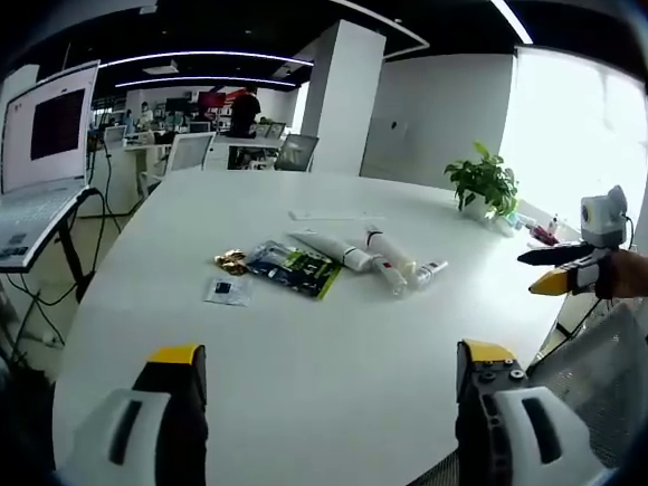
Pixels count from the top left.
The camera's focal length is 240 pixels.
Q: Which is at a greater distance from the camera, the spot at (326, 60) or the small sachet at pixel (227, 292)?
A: The spot at (326, 60)
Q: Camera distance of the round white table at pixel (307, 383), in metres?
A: 0.218 m
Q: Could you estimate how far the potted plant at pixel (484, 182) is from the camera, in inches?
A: 33.7 in
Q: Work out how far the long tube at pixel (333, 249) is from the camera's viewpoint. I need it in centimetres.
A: 44.9 cm
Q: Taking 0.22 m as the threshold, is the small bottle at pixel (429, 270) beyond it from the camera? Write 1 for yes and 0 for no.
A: 1
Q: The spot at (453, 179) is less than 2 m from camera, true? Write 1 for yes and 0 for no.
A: 1
